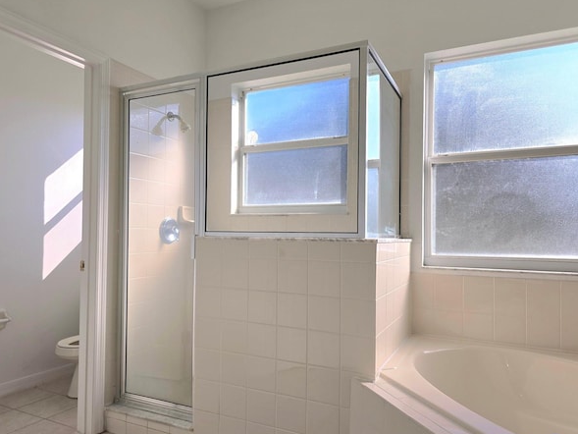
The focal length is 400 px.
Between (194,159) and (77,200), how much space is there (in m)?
1.67

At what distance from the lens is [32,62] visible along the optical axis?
9.63 ft

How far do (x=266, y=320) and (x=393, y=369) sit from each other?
0.57m

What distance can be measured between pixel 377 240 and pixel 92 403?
5.73ft

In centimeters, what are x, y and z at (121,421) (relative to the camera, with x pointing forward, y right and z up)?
(212, -90, -110)

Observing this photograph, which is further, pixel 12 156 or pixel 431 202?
pixel 12 156

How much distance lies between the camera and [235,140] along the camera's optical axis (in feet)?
6.76

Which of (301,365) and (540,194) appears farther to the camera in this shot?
(540,194)

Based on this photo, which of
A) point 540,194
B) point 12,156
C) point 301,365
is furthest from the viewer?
point 12,156

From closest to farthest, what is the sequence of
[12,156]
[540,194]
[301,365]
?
[301,365] < [540,194] < [12,156]

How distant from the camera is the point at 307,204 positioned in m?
1.93

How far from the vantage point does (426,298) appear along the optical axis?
2.26 m

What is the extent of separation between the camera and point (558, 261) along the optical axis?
2.05 metres

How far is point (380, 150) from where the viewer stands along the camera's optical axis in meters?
1.89

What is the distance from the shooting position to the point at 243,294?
6.02ft

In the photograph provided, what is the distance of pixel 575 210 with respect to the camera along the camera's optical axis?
80.9 inches

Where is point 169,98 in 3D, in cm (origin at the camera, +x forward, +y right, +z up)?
(227, -68, 67)

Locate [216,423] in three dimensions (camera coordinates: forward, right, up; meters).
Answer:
(1.87, -0.34, -0.97)

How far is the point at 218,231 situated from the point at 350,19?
1560 mm

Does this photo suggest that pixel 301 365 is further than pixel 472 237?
No

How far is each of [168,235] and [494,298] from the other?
5.84ft

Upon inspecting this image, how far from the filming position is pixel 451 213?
2.30 metres

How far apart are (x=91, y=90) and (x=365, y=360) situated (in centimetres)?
196
